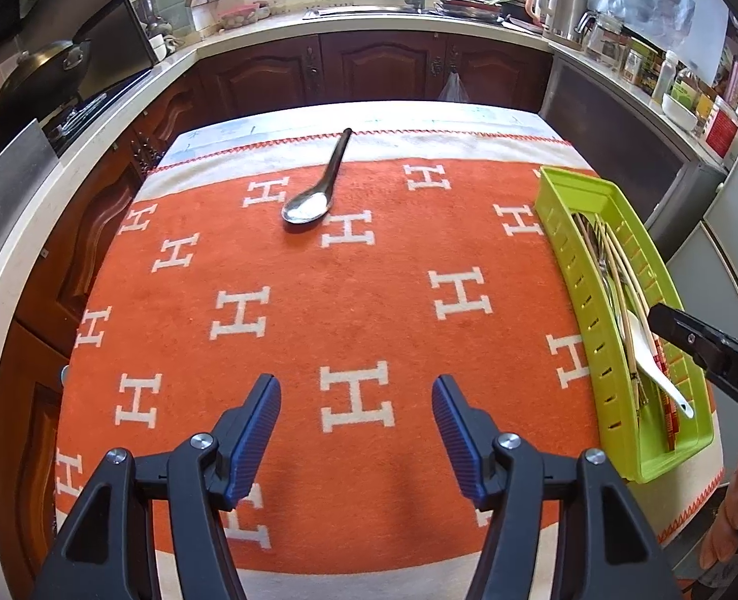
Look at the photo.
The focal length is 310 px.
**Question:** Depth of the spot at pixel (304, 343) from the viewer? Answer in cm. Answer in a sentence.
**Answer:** It's about 21.6 cm away.

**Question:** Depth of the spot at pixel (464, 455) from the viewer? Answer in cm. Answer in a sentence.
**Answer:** It's about 8.0 cm away.

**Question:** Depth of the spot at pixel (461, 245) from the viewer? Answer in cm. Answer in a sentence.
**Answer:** It's about 26.4 cm away.

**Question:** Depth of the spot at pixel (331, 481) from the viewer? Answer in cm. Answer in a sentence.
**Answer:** It's about 16.7 cm away.

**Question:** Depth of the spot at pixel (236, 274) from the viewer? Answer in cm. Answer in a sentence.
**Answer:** It's about 24.9 cm away.

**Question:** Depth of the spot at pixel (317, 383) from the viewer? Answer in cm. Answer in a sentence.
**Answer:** It's about 20.1 cm away.

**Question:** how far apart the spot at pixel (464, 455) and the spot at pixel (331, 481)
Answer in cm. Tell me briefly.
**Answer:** ~12.0 cm

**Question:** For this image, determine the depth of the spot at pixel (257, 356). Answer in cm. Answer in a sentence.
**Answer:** It's 21.1 cm away.

